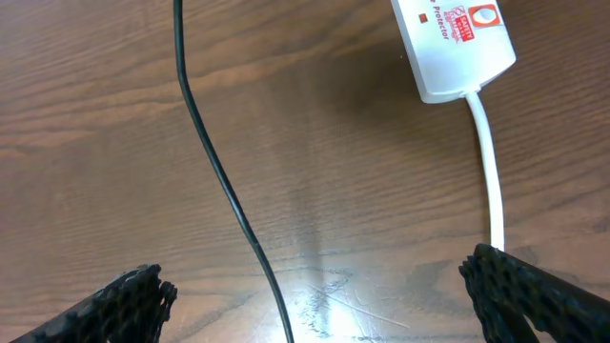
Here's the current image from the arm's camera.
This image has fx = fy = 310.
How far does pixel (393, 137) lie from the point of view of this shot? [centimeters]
24.6 centimeters
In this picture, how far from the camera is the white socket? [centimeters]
21.6 centimeters
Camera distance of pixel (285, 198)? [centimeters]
26.1 centimeters
